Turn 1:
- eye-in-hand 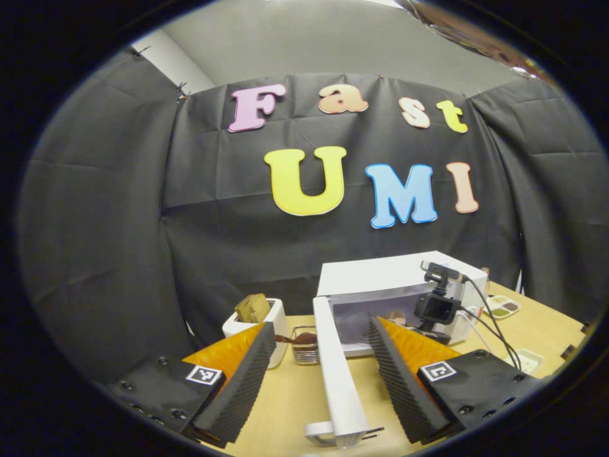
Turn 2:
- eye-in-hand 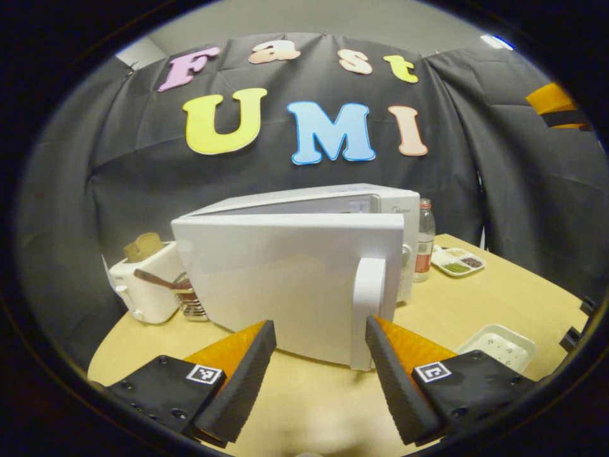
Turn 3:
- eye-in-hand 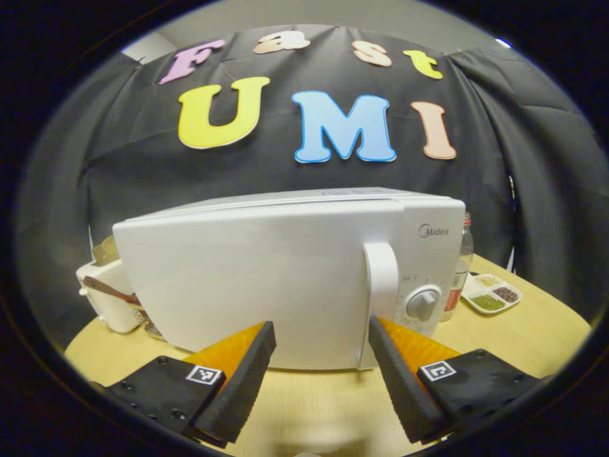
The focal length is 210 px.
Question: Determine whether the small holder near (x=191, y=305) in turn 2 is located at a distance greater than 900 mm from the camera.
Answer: No.

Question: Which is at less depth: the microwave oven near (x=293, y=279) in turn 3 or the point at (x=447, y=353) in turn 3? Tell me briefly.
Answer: The point at (x=447, y=353) in turn 3, I think.

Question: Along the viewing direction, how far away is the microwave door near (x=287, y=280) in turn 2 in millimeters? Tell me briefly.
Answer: Its depth is about 213 mm.

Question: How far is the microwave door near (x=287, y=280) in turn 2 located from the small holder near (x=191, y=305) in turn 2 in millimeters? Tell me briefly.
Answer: Roughly 331 mm in a straight line.

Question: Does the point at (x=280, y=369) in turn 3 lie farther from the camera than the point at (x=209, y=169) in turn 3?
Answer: No.

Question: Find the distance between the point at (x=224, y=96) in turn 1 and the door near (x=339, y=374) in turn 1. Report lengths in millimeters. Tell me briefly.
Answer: Somewhere around 1332 mm.

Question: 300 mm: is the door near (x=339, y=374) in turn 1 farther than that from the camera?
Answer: No.

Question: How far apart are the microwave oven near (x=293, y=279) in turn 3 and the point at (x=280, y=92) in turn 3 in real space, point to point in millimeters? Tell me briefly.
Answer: The distance is about 709 mm.

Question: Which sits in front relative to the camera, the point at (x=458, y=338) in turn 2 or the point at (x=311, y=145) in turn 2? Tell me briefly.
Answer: The point at (x=458, y=338) in turn 2, it seems.

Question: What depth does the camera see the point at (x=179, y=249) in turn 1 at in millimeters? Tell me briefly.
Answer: The point at (x=179, y=249) in turn 1 sits about 744 mm away.

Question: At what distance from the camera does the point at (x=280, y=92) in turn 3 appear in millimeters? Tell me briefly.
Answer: Approximately 554 mm.

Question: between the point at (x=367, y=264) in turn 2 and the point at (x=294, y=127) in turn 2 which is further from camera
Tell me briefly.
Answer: The point at (x=294, y=127) in turn 2 is deeper.

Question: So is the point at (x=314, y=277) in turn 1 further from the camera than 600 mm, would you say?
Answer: Yes.

